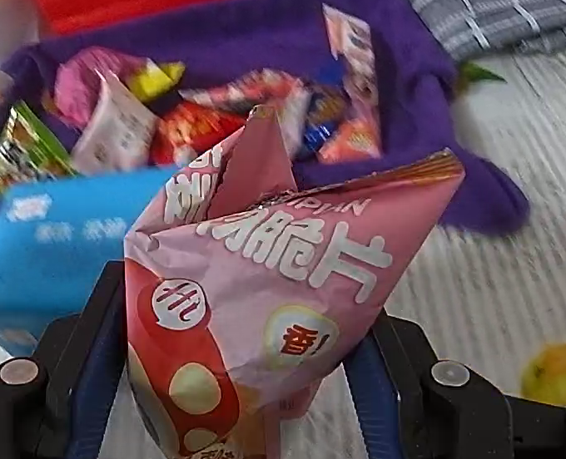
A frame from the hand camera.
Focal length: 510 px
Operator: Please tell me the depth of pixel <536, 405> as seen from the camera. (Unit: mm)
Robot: Approx. 80 mm
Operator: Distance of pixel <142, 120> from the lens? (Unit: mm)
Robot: Approx. 317 mm
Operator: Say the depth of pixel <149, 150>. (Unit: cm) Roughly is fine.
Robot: Approx. 32 cm
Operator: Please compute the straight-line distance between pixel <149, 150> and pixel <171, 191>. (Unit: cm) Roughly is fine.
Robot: Approx. 23 cm
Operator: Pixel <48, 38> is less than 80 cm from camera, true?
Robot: Yep
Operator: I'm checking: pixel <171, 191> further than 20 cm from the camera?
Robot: Nope
